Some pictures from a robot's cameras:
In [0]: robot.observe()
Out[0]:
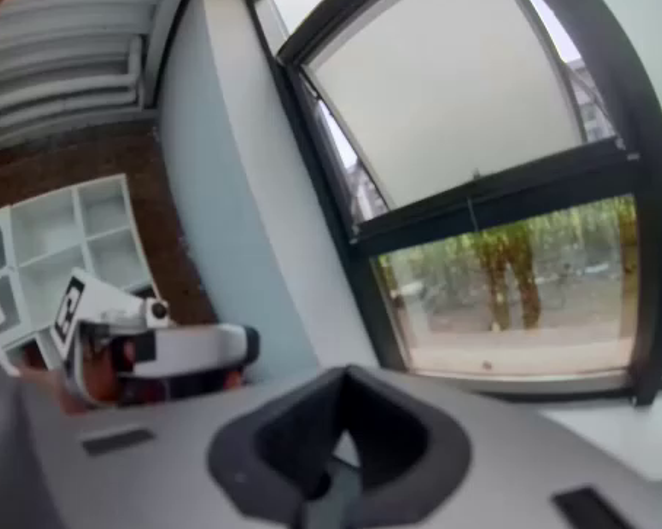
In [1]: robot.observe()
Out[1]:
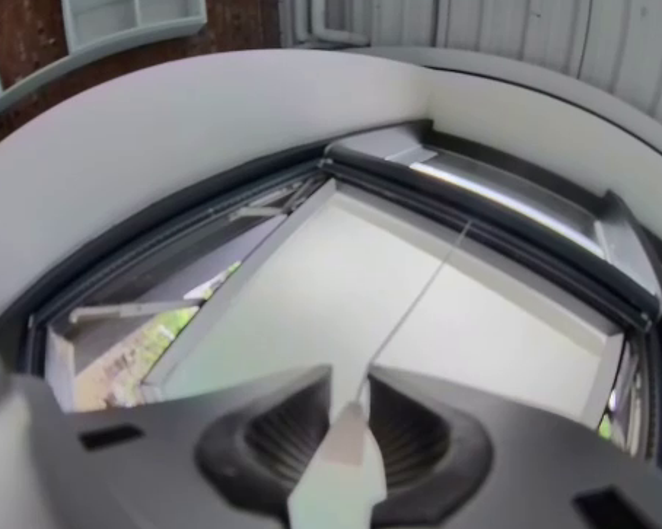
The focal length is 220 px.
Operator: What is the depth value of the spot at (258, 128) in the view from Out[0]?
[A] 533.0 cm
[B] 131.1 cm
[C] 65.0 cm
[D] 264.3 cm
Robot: [C] 65.0 cm
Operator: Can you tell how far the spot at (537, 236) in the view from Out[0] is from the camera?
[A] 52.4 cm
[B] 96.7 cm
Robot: [A] 52.4 cm
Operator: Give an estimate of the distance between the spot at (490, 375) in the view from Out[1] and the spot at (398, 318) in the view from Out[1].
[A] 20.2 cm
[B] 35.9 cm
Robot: [A] 20.2 cm
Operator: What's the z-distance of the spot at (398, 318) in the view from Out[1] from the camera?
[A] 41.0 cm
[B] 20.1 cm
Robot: [A] 41.0 cm
